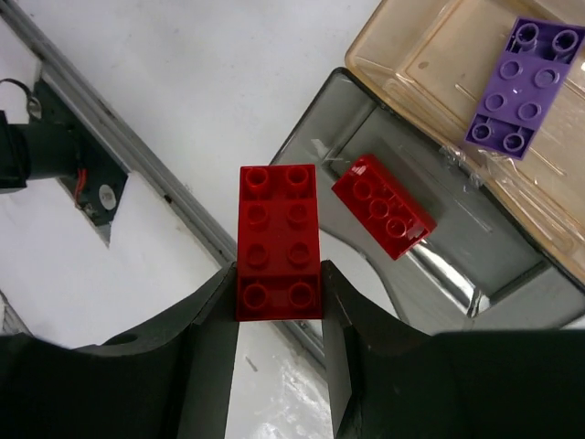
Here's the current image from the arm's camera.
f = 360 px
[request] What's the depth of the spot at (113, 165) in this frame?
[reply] Roughly 0.405 m
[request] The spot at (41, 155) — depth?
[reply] Roughly 0.389 m
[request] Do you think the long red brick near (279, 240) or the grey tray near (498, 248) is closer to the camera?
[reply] The long red brick
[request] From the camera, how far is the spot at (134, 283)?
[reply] Roughly 0.440 m
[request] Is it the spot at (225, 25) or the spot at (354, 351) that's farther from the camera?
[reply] The spot at (225, 25)
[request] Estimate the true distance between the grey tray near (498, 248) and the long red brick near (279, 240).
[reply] Roughly 0.154 m
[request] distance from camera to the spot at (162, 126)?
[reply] Roughly 0.353 m
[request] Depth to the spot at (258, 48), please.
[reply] Roughly 0.277 m
